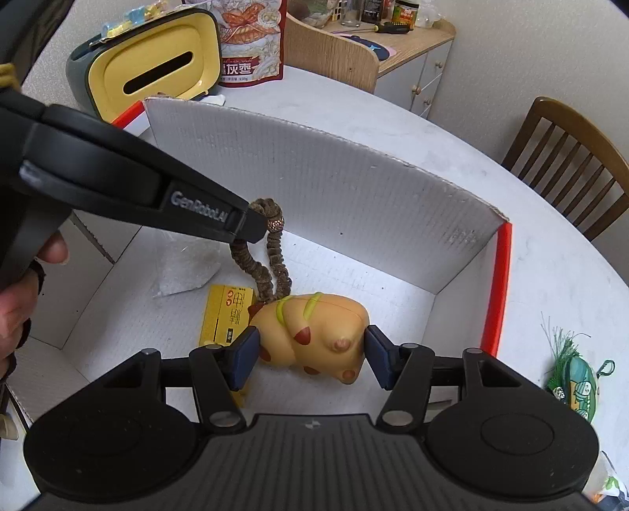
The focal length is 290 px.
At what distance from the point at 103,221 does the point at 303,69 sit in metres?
0.401

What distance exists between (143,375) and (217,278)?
15.6cm

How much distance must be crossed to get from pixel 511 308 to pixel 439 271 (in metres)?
0.104

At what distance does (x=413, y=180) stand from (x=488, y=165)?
0.841ft

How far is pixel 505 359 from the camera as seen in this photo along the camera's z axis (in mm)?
205

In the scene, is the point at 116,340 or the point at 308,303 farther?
the point at 116,340

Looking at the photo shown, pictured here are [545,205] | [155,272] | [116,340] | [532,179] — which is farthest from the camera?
[532,179]

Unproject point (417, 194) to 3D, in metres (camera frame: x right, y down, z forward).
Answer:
(0.060, -0.039, 0.158)

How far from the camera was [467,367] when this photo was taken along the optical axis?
2.95 inches

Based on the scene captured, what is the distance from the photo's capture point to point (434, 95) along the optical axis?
81.9cm

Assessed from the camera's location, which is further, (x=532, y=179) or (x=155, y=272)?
(x=532, y=179)

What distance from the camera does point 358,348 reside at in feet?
0.420

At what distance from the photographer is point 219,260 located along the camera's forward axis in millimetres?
224

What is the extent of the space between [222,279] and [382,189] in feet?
0.445

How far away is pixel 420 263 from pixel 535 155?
0.815 meters

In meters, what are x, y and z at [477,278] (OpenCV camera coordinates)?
(0.097, 0.009, 0.153)

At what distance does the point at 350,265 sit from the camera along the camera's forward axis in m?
0.236

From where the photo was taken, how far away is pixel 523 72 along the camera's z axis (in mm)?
562

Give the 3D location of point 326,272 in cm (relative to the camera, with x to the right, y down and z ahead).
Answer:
(1.1, 0.8, 23.2)

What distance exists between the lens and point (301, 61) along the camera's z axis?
40.8 centimetres

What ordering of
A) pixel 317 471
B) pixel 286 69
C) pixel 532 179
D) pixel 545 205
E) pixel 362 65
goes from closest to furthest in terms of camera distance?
pixel 317 471 → pixel 545 205 → pixel 362 65 → pixel 286 69 → pixel 532 179

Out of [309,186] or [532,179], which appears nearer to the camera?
[309,186]

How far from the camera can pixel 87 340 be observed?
18.8 cm
